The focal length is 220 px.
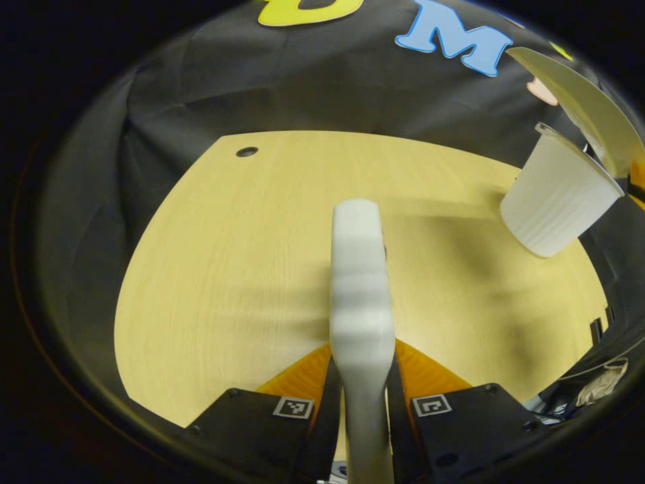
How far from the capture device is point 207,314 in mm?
195

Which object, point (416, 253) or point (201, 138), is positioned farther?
point (201, 138)

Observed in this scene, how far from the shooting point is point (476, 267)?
229 millimetres

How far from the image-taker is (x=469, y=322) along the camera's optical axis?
0.595 feet

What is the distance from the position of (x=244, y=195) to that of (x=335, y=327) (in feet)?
0.895

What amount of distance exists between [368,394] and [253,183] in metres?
0.345

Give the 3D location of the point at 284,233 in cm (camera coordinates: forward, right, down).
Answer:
(26.1, -4.7, -1.2)

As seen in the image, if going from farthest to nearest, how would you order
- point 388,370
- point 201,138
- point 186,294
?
1. point 201,138
2. point 186,294
3. point 388,370

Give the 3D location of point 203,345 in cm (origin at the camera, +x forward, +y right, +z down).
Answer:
(17.3, -13.1, 11.9)

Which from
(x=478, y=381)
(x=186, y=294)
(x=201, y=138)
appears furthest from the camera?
(x=201, y=138)

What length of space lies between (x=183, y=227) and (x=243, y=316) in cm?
18.5

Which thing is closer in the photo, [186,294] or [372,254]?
[372,254]

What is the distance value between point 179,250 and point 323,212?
0.702ft

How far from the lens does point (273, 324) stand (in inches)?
7.54

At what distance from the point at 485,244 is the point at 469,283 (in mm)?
93

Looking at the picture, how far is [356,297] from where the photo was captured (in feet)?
0.375

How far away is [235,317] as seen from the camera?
0.639 feet

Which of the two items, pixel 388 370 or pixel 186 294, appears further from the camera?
pixel 186 294

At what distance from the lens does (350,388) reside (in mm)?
93

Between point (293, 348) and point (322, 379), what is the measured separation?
92 millimetres

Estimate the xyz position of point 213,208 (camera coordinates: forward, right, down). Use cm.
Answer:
(29.3, -17.0, -5.7)

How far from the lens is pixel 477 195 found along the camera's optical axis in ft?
1.063

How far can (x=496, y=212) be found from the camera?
30.0 centimetres
